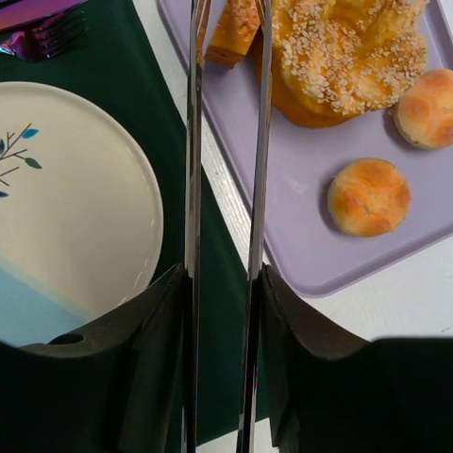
Prompt: How far forward, along the gripper's axis, is the bread from the tips of the jaws, in mm?
Response: 166 mm

Prompt: Give me the side offset to the bread, measured from the fingertips. Use mm.
Response: Right: 1 mm

